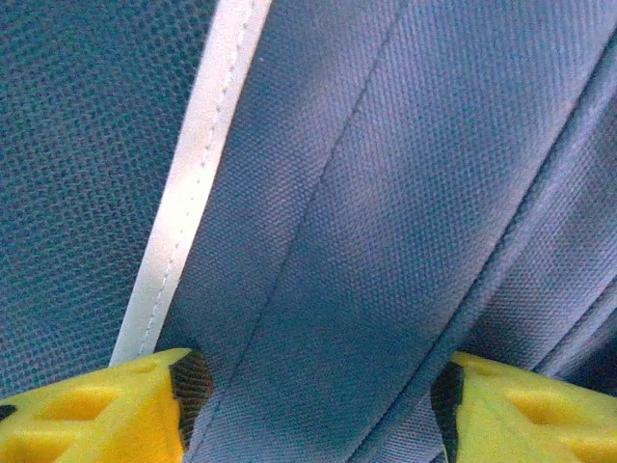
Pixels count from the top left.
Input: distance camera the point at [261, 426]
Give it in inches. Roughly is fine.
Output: It's about 4 inches away.
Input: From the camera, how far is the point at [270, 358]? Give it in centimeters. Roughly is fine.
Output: 9 centimeters.
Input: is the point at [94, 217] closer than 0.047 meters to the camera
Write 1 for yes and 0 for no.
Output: 0
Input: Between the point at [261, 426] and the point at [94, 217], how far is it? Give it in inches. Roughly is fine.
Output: That's roughly 3 inches.
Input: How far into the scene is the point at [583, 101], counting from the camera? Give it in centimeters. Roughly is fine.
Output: Approximately 7 centimeters.
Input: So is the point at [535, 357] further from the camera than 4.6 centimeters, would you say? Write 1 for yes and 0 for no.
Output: 1
